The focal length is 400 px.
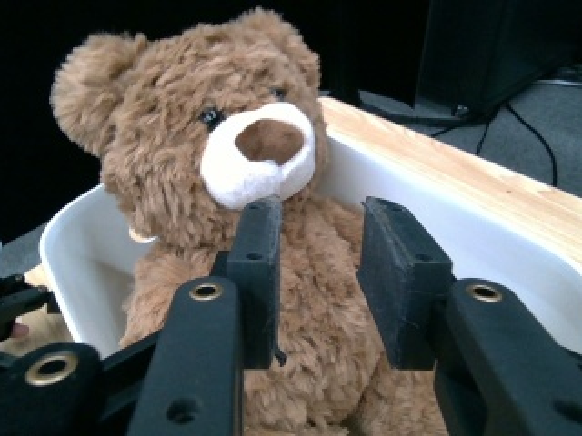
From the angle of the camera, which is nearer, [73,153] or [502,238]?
[502,238]

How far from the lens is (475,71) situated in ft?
4.38

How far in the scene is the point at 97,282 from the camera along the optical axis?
26.6 centimetres

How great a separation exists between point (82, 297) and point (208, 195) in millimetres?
104

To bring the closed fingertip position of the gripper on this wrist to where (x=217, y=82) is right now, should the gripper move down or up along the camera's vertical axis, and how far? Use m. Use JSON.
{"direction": "up", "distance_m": 0.071}

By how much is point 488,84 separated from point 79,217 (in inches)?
56.17

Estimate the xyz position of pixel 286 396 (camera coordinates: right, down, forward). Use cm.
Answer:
(-0.2, 8.9, 19.5)

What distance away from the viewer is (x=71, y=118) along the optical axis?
19.2 centimetres

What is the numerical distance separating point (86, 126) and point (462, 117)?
1529 mm

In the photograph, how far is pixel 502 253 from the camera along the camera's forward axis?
0.20m

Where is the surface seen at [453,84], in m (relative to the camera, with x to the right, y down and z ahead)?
(0.585, -0.480, 1.414)

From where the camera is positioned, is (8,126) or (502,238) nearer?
(502,238)

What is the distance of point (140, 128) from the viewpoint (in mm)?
189

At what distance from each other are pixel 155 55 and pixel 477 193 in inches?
13.25

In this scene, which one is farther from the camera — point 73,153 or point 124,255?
point 73,153

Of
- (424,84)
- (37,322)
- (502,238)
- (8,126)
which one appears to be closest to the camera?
(502,238)

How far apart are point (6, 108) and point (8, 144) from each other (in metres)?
0.10

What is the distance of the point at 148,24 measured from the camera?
1105 millimetres

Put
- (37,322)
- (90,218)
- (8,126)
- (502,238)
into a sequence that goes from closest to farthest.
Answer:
(502,238) → (90,218) → (37,322) → (8,126)

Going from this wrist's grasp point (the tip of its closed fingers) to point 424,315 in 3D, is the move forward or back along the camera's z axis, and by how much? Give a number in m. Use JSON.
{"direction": "back", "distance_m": 0.033}

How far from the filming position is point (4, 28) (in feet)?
3.02

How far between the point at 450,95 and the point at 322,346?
147.4 cm

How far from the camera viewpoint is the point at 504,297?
7.0 centimetres

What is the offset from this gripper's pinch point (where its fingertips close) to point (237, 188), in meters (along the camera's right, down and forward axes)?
(-0.034, -0.020, 0.072)

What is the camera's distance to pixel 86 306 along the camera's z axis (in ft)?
0.72

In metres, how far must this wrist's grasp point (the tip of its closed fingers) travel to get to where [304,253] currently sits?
0.10

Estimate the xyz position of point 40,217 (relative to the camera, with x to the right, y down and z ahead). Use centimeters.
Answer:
(-78.2, -0.3, 122.8)
